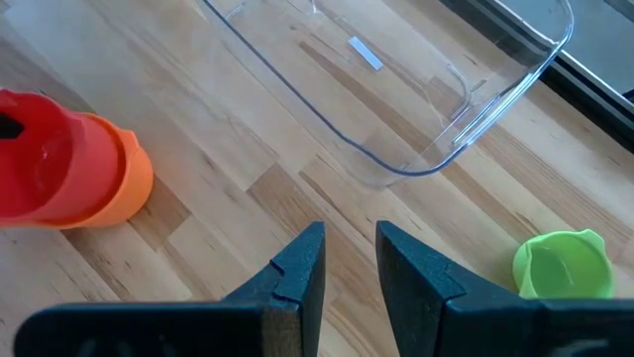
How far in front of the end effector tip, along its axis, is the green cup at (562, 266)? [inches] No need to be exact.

Roughly 5 inches ahead of the tips.

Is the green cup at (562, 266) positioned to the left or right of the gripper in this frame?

I'm going with right.

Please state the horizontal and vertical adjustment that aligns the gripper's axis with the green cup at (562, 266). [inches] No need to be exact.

Go 8 inches right and 4 inches down.

